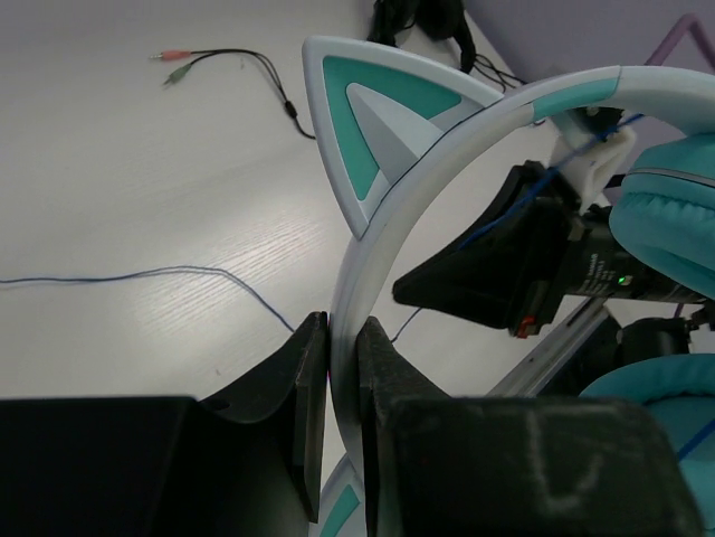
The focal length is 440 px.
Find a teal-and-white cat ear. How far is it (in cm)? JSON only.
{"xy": [385, 103], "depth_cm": 11.2}
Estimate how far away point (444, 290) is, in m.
0.30
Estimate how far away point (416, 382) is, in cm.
8.7
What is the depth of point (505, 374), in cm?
53.7
